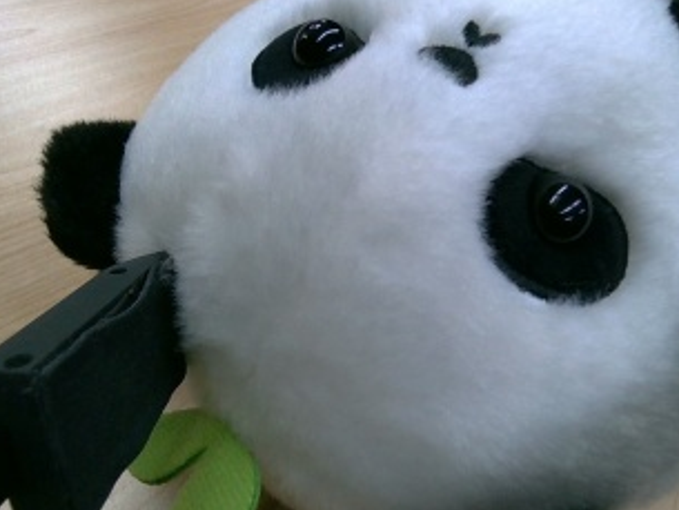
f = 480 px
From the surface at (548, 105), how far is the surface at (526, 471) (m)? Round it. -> 0.05
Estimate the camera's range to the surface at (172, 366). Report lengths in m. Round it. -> 0.09
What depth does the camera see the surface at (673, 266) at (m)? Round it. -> 0.07
